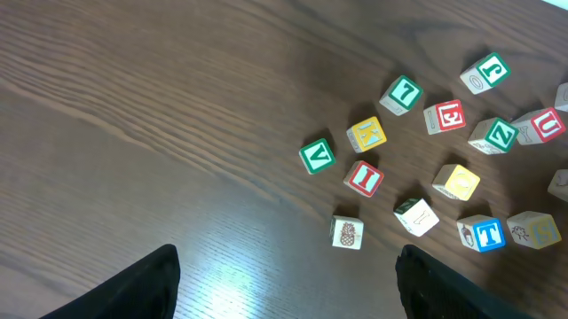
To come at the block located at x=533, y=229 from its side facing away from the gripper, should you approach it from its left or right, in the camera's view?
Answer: right
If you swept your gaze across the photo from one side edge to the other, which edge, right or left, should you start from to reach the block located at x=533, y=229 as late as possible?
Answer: left
